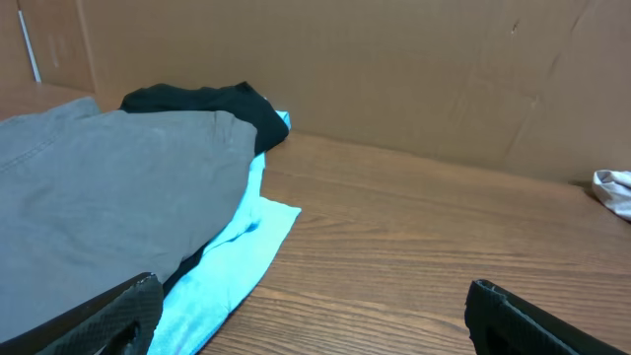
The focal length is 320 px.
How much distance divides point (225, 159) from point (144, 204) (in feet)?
0.404

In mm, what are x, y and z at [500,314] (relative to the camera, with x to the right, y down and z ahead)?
(46, 34, 79)

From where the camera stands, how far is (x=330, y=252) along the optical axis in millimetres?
352

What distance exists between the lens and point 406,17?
0.517 meters

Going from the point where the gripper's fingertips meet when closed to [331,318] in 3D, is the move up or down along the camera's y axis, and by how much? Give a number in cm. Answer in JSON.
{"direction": "down", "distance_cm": 9.0}

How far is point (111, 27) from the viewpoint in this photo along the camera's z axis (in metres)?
0.547

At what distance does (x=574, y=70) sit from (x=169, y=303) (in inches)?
27.59

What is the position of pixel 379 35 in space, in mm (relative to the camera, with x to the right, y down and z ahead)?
(103, -238, 532)

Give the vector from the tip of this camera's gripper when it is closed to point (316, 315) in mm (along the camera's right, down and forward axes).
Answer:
(0, 87, 187)

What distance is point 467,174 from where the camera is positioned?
599 millimetres

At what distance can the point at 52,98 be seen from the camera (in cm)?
55.9

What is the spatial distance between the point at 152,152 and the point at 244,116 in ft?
0.551

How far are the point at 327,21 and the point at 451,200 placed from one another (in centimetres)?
35.2

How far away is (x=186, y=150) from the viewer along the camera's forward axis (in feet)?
1.302

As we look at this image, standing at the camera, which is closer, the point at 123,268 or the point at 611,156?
the point at 123,268

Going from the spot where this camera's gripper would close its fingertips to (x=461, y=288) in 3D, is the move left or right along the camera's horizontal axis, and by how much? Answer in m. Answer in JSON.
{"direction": "right", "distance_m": 0.156}

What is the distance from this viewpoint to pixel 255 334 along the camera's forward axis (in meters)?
0.256

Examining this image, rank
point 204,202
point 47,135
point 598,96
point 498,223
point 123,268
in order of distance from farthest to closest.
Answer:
1. point 598,96
2. point 498,223
3. point 47,135
4. point 204,202
5. point 123,268

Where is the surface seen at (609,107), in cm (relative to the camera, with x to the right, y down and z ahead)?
(53.8, -13.0, 58.4)

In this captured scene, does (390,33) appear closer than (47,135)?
No

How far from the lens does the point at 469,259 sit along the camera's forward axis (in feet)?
1.268

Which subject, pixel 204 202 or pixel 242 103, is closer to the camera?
pixel 204 202

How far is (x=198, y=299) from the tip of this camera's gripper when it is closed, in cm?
18.9

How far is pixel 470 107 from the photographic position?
0.591m

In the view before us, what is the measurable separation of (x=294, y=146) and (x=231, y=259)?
29.9 centimetres

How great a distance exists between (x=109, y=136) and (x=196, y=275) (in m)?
0.243

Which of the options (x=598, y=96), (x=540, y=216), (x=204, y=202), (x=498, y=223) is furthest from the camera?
(x=598, y=96)
